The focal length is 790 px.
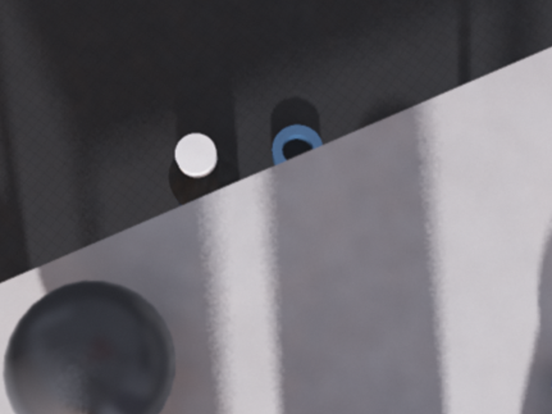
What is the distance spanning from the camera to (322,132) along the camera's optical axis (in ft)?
2.71

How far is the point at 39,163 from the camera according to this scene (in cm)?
81.4

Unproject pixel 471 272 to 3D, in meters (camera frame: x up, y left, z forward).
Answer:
(-0.025, -0.075, 0.304)

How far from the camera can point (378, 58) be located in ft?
2.76

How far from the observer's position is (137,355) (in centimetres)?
24.8

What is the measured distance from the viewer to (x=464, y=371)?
299 mm

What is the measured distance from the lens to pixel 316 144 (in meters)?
0.81

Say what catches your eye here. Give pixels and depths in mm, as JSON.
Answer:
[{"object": "ball", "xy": [89, 367], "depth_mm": 240}, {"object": "bottle", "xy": [200, 168], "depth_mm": 583}]

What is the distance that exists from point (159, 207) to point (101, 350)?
1.883 ft

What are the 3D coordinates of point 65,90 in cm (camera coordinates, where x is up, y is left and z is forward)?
(12.3, 22.1, 82.6)

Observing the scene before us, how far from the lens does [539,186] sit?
310 mm

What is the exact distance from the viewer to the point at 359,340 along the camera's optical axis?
0.30 m
